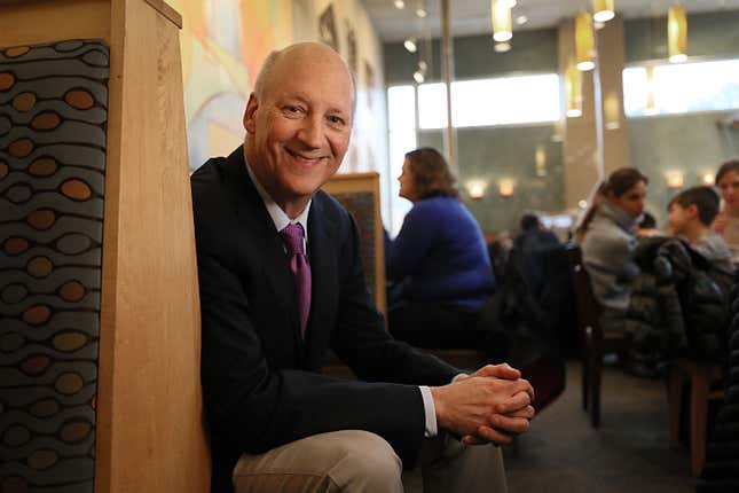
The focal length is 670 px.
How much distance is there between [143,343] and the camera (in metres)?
0.92

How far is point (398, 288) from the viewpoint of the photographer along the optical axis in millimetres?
3281

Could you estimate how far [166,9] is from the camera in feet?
3.35

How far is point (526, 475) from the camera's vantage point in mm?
2664

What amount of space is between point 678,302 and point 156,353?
2.23 metres

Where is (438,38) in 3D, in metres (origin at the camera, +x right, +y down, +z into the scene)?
(1.05, -3.17, 10.14)

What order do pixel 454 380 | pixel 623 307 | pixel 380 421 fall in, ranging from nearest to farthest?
pixel 380 421
pixel 454 380
pixel 623 307

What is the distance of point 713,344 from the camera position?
2529 millimetres

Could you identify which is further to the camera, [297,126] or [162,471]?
[297,126]

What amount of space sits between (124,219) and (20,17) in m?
0.36

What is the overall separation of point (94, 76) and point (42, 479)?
1.70ft

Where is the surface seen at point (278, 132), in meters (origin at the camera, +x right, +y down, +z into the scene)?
(-0.17, -0.21, 1.22)

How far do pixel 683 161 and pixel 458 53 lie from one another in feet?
12.5

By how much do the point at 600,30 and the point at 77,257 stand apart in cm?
1059

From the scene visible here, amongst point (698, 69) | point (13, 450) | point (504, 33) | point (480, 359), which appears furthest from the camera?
point (698, 69)

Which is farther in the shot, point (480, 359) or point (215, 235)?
point (480, 359)

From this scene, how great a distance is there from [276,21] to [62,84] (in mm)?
3897

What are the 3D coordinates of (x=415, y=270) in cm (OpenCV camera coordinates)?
(21, 11, 310)

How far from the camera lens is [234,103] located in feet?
11.7

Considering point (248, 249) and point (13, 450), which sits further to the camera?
point (248, 249)

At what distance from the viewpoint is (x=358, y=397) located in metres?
1.11

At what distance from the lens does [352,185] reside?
3031mm

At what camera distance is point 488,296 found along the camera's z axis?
3.17 metres
